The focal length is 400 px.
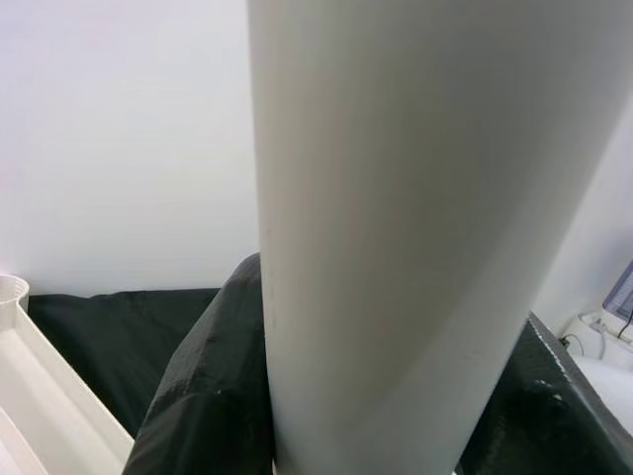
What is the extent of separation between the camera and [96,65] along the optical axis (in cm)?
39.8

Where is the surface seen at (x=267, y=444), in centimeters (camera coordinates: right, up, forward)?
(-0.9, -3.3, 6.3)

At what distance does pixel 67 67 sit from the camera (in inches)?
15.13

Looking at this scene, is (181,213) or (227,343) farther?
(181,213)

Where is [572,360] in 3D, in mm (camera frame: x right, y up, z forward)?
(41, -21, 66)

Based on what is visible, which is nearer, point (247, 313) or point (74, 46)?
point (247, 313)

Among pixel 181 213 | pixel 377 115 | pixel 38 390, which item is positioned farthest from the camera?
pixel 181 213

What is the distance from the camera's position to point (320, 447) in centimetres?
6.0

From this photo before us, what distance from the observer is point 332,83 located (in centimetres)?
4.8

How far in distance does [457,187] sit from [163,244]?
1.711ft

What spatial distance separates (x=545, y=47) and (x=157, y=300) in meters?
0.58

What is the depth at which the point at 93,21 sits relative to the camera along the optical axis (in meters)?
0.38

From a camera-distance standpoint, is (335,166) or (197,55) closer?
(335,166)

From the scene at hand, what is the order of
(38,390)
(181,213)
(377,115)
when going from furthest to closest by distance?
(181,213) > (38,390) > (377,115)

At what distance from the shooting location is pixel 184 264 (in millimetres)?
554

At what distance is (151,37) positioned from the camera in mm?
414

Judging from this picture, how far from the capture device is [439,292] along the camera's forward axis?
5.7 cm

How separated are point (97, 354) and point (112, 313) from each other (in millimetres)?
72

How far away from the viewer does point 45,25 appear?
0.36m

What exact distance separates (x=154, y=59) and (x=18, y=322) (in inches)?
12.74

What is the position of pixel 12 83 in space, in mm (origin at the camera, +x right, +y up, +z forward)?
(-283, 136, 365)

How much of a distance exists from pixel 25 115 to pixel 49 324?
9.07 inches

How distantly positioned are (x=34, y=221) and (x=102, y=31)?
0.672 feet
